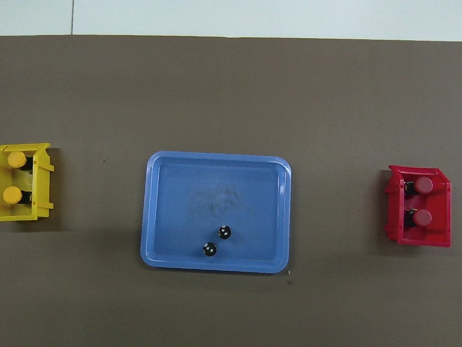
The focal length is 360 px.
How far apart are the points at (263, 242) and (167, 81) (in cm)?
45.2
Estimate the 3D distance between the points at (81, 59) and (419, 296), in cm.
98.0
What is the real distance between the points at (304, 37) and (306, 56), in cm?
5.3
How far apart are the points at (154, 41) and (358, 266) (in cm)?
72.8
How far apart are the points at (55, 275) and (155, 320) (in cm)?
25.3
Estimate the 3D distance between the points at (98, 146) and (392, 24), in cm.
78.7
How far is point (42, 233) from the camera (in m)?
0.842
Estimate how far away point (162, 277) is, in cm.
83.7
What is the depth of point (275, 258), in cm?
83.0
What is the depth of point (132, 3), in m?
0.913
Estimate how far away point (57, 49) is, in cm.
89.1
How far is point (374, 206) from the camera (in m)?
0.849
